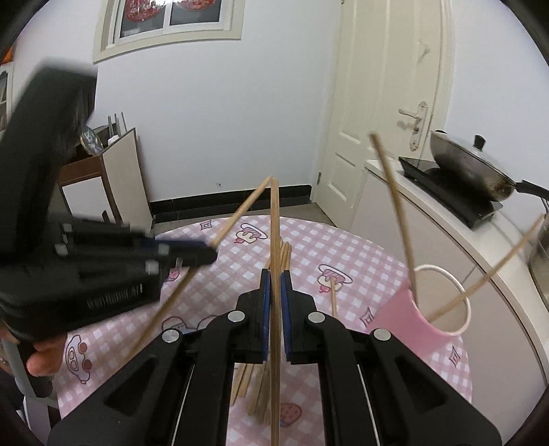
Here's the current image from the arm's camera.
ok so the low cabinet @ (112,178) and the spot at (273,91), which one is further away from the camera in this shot spot at (273,91)
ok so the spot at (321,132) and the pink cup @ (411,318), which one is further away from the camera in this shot spot at (321,132)
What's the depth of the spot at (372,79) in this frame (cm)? 91.5
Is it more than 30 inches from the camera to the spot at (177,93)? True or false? true
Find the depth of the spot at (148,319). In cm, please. 20.5
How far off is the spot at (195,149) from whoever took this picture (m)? 1.358
